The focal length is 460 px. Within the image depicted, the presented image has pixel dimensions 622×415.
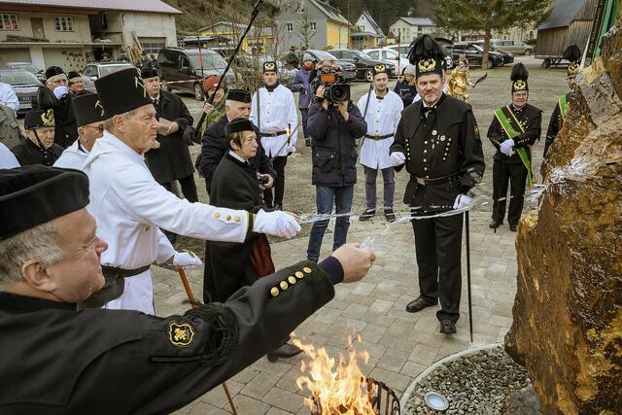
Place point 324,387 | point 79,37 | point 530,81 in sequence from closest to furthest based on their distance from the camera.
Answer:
point 324,387 → point 530,81 → point 79,37

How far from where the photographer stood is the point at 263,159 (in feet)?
17.1

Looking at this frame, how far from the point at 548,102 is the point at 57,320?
1853 centimetres

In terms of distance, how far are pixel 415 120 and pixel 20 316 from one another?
354 centimetres

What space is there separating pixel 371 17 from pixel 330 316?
226 ft

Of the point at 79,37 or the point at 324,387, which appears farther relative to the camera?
the point at 79,37

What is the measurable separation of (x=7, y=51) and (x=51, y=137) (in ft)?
95.1

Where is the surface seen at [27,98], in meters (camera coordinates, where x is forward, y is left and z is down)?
(15.84, 9.70, -3.73)

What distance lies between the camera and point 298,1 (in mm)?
48375

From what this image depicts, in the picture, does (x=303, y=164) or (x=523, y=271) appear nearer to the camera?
(x=523, y=271)

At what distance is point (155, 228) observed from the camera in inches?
116

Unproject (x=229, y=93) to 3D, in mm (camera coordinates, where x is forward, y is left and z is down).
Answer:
(5035, 883, -1238)

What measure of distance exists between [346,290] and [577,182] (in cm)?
331

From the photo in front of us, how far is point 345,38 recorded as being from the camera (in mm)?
56969

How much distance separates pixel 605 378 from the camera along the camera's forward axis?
1908mm

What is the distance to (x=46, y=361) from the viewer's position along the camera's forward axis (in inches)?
46.8

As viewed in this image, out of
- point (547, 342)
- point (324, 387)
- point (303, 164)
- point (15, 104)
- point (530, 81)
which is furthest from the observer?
point (530, 81)

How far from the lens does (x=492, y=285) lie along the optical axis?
4.93 m

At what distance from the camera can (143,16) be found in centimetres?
3378

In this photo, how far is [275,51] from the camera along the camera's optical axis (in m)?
11.7

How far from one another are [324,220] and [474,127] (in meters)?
2.05

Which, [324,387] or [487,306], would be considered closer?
[324,387]

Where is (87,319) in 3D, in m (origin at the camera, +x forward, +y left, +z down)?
(1.31, 0.63, 0.32)
